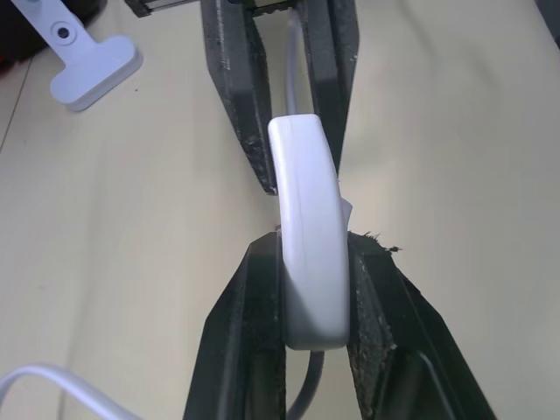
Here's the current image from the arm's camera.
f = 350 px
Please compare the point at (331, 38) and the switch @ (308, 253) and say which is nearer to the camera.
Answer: The switch @ (308, 253).
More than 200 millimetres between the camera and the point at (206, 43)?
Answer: Nope.
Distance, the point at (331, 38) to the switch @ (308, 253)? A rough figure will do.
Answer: 7 centimetres.
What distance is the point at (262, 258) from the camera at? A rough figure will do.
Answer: 8 centimetres.
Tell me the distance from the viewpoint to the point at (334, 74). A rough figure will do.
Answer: 10 centimetres.
